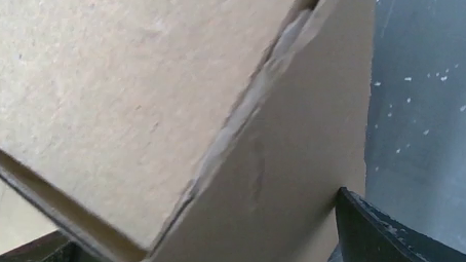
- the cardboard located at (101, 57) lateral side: Left
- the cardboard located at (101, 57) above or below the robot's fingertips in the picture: Above
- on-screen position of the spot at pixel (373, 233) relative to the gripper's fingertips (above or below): Below
